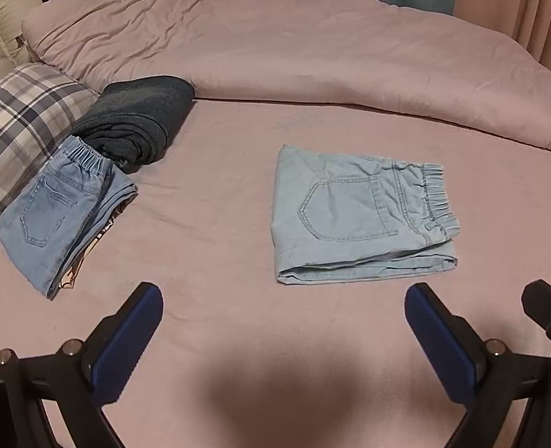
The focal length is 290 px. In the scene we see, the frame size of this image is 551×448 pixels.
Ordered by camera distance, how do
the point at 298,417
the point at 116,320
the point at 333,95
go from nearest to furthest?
the point at 116,320, the point at 298,417, the point at 333,95

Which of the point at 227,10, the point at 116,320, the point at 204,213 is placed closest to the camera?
the point at 116,320

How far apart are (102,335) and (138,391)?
0.24 metres

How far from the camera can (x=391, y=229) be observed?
1.152 feet

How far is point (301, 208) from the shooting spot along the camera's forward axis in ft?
1.25

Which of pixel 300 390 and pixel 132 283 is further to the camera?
pixel 132 283

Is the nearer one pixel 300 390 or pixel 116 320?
pixel 116 320

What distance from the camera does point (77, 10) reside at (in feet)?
1.72

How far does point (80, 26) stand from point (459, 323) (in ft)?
3.15

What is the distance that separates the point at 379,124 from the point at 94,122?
52.9 centimetres

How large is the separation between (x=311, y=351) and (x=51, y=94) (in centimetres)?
73.2

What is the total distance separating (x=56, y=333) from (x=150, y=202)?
0.801ft

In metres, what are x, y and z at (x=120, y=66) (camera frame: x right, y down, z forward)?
(-0.405, -0.394, 0.591)

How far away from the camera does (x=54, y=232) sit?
1.112ft

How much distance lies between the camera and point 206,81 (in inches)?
21.86

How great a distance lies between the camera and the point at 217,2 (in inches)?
34.89

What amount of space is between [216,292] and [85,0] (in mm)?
931

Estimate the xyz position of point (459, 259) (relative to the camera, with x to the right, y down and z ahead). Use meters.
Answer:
(0.239, 0.051, 0.324)

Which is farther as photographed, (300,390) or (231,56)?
(231,56)

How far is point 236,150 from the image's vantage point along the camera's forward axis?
0.48 metres

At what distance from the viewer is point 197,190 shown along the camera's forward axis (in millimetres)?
426

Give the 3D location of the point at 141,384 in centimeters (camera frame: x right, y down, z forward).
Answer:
(-14.4, 17.4, 25.5)

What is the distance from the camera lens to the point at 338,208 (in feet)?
1.24
